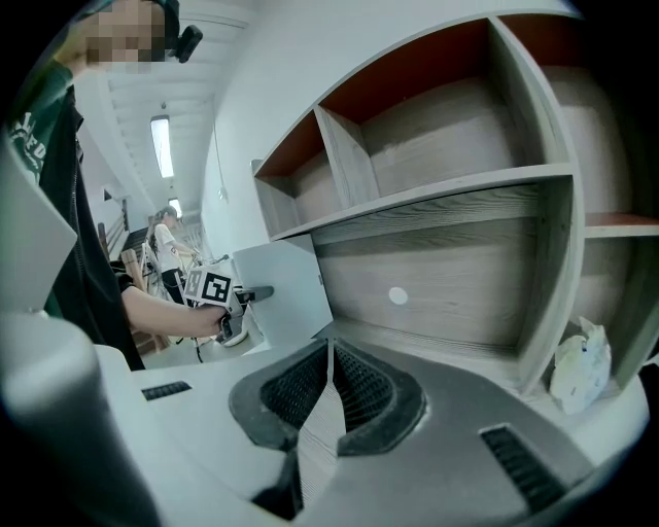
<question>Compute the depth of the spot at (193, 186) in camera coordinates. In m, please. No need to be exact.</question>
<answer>2.40 m</answer>
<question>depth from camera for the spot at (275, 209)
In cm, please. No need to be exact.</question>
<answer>48 cm</answer>
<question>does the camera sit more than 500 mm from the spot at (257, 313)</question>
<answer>no</answer>
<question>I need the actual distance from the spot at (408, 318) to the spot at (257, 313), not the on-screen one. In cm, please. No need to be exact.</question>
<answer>39 cm</answer>
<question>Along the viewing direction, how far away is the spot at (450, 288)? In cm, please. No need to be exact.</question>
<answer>28 cm</answer>
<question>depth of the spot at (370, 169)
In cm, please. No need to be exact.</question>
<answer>31 cm</answer>
